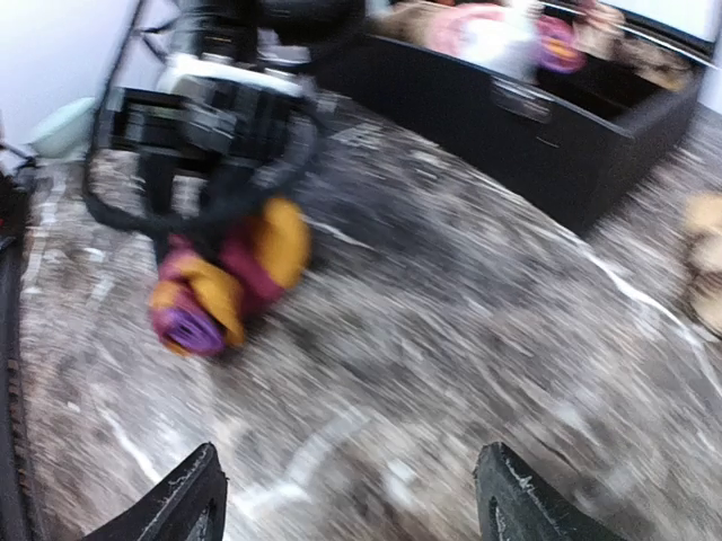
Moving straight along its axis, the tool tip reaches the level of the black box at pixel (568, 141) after 5.0 inches.
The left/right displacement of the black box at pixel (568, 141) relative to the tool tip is 4.5 inches to the right.
